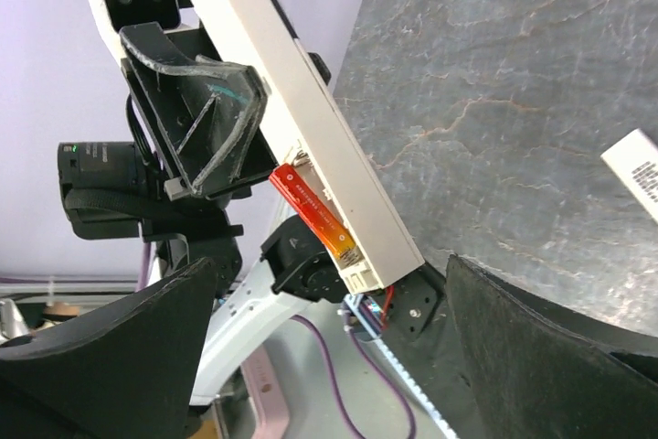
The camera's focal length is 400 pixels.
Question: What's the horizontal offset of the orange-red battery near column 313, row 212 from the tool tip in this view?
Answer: Left 0.006 metres

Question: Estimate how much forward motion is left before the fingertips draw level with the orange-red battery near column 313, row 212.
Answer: Approximately 0.019 metres

